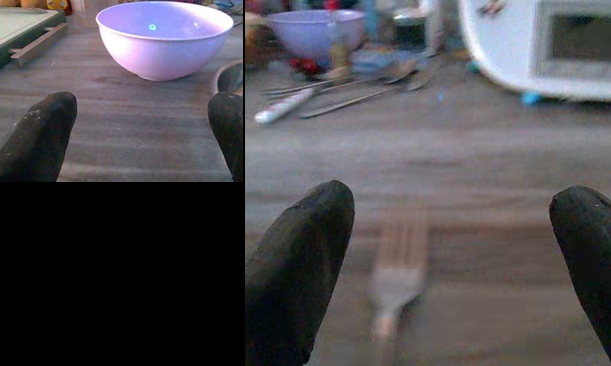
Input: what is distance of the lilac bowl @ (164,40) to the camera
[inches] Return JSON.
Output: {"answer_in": 6.4}
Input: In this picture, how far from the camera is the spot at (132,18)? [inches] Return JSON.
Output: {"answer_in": 10.6}
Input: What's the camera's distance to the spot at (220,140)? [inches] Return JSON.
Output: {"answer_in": 3.4}
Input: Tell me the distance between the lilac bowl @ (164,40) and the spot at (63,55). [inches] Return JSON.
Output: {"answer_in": 6.8}
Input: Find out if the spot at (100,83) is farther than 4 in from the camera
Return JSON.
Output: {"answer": true}
